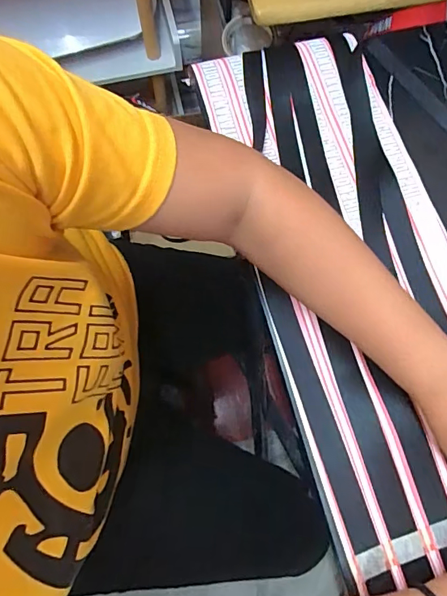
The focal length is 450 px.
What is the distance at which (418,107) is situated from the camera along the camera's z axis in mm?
513

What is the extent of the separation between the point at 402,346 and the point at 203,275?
0.350 meters

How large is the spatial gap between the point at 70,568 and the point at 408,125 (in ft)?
1.730

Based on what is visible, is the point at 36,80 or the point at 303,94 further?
the point at 303,94

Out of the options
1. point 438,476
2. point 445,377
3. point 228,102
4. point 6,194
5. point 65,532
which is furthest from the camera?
point 228,102

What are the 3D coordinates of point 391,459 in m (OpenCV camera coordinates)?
(0.152, 0.141, 0.428)

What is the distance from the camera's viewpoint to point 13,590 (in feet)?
0.838

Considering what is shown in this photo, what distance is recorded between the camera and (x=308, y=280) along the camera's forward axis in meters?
0.344

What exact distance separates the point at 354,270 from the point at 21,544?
268 mm

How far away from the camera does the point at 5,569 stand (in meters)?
0.254

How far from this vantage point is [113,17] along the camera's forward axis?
2.676 ft

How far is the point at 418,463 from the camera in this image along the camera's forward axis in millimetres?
424

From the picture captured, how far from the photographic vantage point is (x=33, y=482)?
0.897 feet

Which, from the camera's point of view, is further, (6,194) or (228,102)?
(228,102)

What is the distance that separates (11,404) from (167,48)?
2.645 feet

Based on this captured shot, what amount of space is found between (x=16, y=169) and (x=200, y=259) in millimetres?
467

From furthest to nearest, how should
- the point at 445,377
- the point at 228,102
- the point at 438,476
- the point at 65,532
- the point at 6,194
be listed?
the point at 228,102 > the point at 438,476 > the point at 445,377 > the point at 65,532 > the point at 6,194

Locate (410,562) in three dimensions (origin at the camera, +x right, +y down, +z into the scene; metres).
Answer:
(0.156, 0.215, 0.405)

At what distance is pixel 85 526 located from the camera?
11.65 inches

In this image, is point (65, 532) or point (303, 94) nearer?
point (65, 532)

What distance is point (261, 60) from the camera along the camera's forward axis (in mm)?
529

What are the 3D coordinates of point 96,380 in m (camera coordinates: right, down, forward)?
(-0.083, 0.050, 0.303)

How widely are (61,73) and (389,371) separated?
12.20 inches
